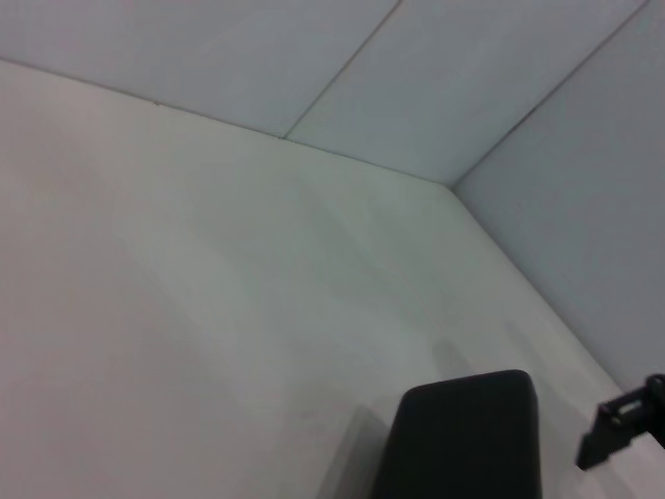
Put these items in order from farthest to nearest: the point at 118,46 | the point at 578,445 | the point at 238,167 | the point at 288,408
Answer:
the point at 578,445 > the point at 238,167 > the point at 118,46 > the point at 288,408

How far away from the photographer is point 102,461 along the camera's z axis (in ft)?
0.700

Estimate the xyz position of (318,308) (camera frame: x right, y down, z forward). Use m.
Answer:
(-0.004, 0.034, 0.384)

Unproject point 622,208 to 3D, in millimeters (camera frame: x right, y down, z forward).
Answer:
(349, -53, 751)

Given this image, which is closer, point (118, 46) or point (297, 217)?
point (118, 46)

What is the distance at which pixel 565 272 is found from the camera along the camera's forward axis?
2.567 ft

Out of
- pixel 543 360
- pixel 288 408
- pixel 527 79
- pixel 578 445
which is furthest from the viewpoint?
pixel 527 79

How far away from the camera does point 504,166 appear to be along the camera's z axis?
824 millimetres

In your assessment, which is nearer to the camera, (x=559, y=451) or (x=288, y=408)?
(x=288, y=408)

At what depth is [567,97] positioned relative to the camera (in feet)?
2.580

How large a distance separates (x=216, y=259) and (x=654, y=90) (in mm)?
617

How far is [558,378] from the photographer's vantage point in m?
0.615

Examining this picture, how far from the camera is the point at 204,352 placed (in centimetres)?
28.5

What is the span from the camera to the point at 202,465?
0.241m

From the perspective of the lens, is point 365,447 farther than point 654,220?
No

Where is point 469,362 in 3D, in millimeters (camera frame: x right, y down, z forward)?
(111, 85, 491)

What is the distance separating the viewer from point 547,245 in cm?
79.4

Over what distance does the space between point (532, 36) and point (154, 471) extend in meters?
0.578

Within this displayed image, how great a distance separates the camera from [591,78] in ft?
2.534

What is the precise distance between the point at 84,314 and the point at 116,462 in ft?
0.207

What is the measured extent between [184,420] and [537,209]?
650mm

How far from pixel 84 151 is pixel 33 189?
0.171ft

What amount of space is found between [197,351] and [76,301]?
0.057 m
